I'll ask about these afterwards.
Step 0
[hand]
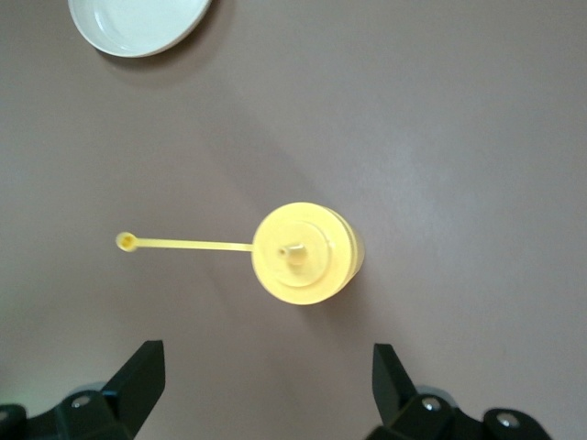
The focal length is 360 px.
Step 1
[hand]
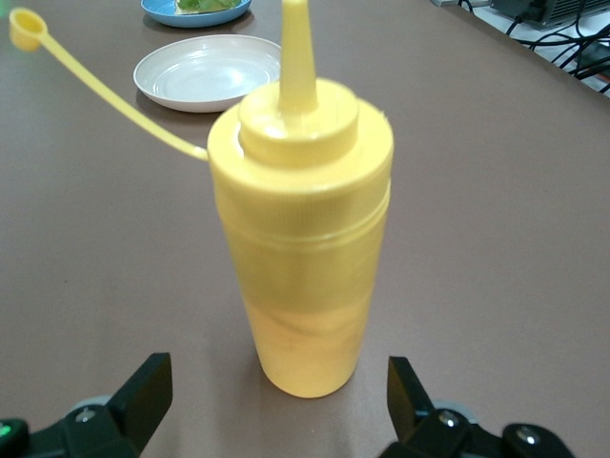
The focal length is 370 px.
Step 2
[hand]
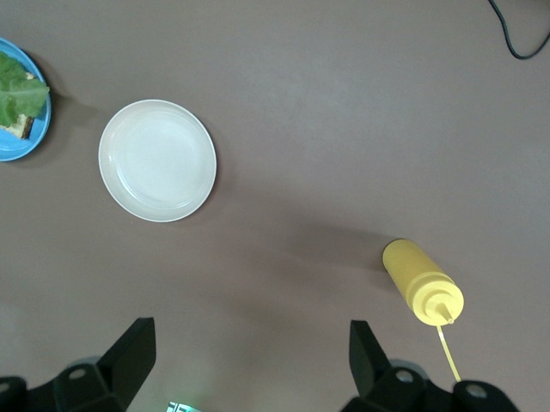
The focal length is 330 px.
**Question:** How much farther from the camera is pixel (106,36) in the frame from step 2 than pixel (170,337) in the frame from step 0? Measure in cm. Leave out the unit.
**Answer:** 12.6

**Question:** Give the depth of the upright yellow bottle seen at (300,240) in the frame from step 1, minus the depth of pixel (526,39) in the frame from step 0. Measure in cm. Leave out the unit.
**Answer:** -22.7

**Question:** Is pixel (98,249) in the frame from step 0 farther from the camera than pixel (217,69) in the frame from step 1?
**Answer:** no

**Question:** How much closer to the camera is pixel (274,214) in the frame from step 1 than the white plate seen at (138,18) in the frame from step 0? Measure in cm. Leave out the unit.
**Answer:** 32.6

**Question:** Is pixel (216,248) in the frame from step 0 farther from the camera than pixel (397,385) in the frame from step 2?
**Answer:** yes

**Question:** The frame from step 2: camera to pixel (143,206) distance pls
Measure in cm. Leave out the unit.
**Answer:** 57.2

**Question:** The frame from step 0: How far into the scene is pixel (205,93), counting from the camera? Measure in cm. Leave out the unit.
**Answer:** 41.2

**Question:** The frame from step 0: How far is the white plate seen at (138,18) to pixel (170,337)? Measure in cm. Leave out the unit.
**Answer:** 38.7

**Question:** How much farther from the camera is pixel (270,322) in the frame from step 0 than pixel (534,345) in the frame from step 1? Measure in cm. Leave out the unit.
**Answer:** 14.3

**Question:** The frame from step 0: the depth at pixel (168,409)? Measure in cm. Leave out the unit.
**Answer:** 40.2

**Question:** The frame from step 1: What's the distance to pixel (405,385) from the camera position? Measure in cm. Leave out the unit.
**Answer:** 12.2

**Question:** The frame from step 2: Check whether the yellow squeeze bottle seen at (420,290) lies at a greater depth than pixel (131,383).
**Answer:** yes

